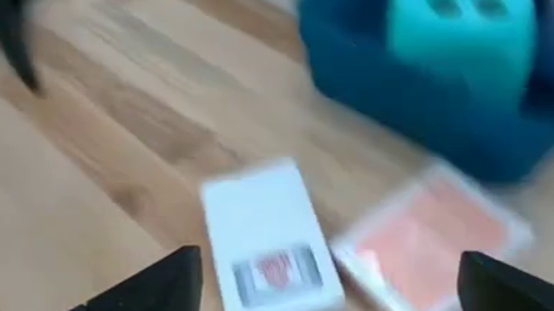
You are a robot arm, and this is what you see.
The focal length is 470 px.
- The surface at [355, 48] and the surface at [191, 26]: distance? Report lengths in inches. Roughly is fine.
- 7 inches
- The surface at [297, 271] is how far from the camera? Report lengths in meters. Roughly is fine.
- 0.24 meters
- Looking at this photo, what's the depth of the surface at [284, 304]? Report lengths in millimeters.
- 230 millimeters
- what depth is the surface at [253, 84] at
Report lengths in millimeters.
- 366 millimeters
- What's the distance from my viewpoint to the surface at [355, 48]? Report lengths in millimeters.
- 288 millimeters
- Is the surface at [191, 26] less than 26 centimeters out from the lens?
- No
